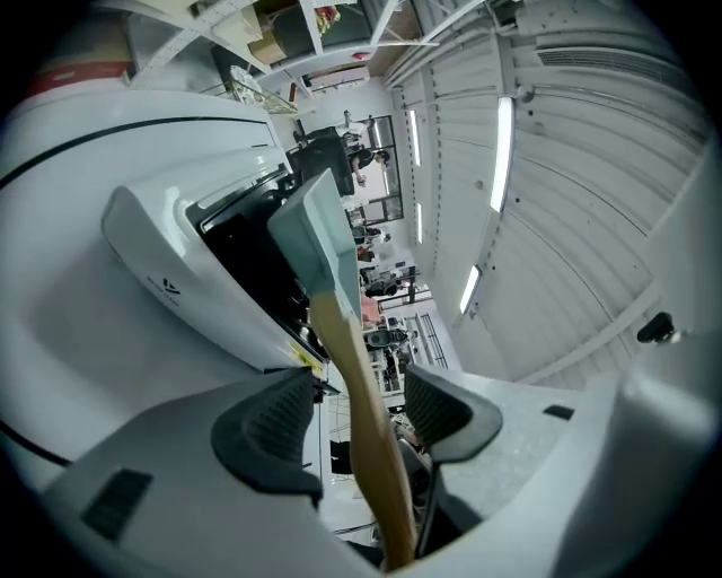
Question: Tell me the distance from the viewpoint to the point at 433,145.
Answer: about 275.9 centimetres

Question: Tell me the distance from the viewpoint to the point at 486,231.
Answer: about 206.8 centimetres

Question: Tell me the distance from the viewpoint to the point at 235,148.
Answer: about 20.8 centimetres

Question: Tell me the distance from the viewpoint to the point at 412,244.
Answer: about 475.6 centimetres

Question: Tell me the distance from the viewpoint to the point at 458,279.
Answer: about 369.9 centimetres

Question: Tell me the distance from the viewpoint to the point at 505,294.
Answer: about 212.1 centimetres

